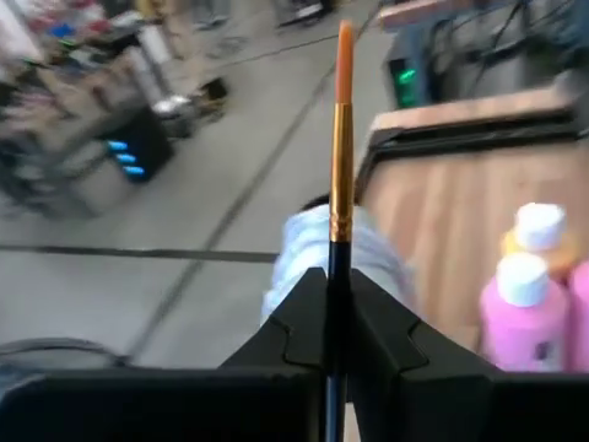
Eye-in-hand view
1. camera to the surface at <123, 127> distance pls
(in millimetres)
3134mm
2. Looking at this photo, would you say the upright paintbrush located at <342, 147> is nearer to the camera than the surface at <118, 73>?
yes
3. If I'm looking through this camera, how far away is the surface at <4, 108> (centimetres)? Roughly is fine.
296cm
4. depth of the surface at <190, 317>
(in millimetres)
1852mm
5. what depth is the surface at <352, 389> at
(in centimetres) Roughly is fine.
9cm
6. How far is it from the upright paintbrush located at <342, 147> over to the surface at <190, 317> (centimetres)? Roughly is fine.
188cm
